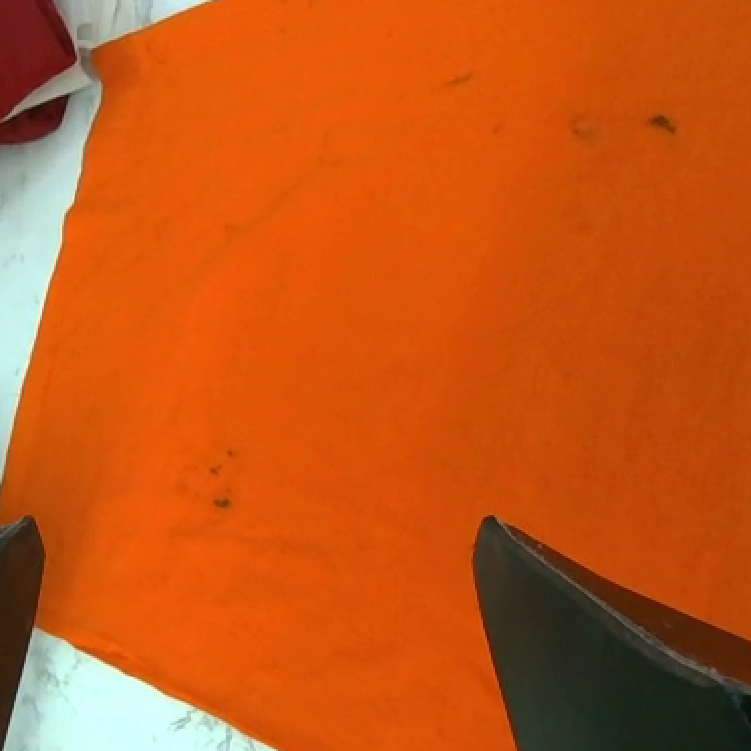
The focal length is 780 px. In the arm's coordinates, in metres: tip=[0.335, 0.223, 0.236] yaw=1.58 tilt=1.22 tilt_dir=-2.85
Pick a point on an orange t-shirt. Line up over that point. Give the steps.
Orange t-shirt: at (448, 241)
Going straight down, the gripper lands at: (574, 592)
Error right in the picture: about -0.041 m
Error up in the picture: about 0.170 m
Picture right, in the arm's axes = (cos(yaw), sin(yaw)) = (cos(1.58), sin(1.58)) = (-0.009, 1.000)
Picture up, in the arm's axes = (-sin(yaw), cos(yaw)) = (-1.000, -0.009)
Move = error right * picture right + error up * picture up = -0.041 * (-0.009, 1.000) + 0.170 * (-1.000, -0.009) = (-0.170, -0.043) m
New position = tip + move = (0.335, 0.223) + (-0.170, -0.043) = (0.165, 0.180) m
Distance to move = sqrt((-0.170)^2 + (-0.043)^2) = 0.175 m
Lined up before moving (within 0.02 m)? 0.175 >= 0.02, so no
